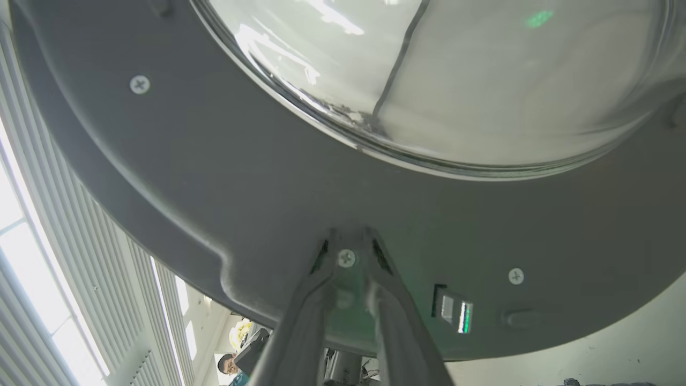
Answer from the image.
Need depth of point [136, 156] from the camera. Measure in millimeters. Answer: roughly 115mm
If I'm looking through this camera, how far away is point [131, 142], in millimeters? Answer: roughly 116mm
what depth is point [131, 163] at
Measure in millimeters. Answer: roughly 114mm
